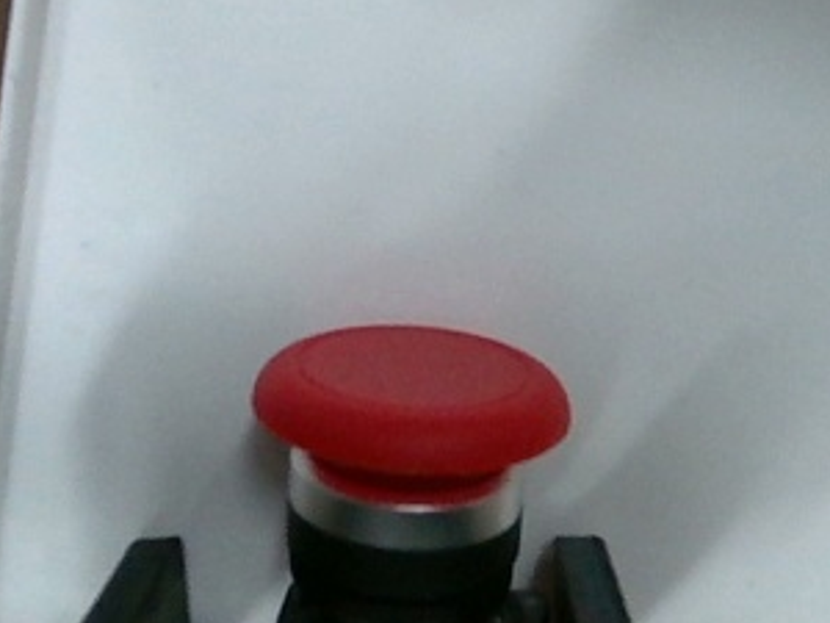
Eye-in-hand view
[request] I need the length of the red-capped button seen at [388, 402]. Use mm.
[reply] 39
